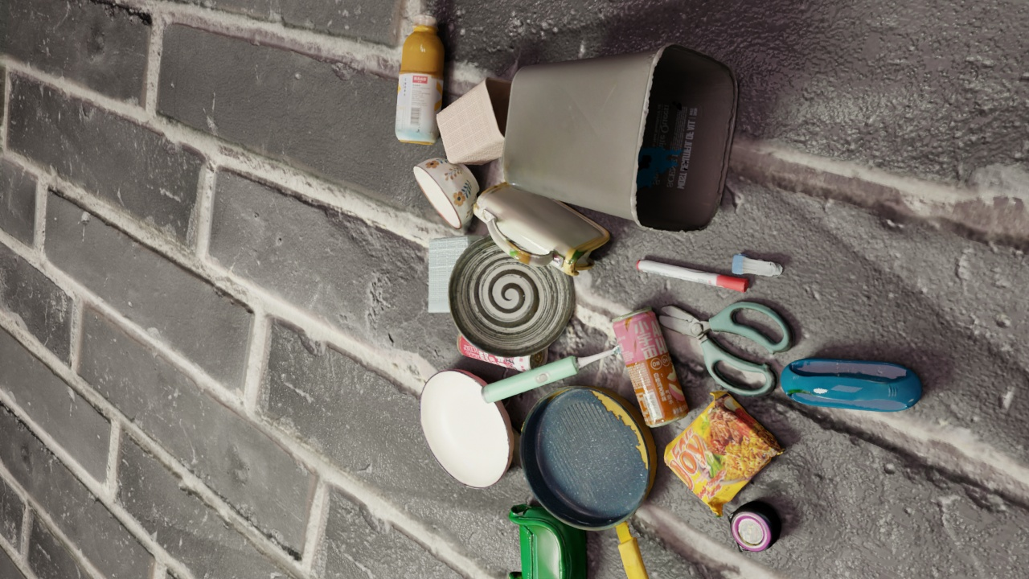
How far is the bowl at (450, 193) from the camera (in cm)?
110.2
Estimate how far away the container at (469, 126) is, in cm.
105.5
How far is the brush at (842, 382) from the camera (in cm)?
80.6
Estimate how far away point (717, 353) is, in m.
0.91
